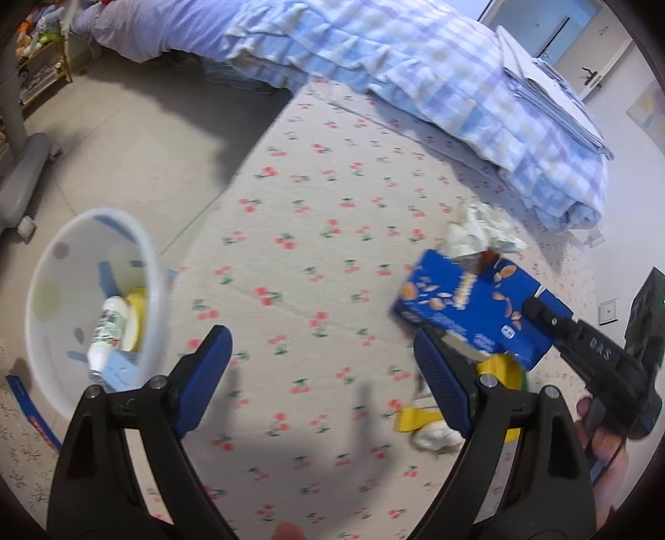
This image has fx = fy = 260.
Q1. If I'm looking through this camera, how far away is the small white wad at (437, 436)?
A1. 5.9 inches.

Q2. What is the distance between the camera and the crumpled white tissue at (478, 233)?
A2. 8.0 inches.

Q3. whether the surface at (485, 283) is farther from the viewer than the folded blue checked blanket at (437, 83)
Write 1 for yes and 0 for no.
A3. 0

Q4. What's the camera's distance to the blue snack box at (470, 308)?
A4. 6.8 inches.

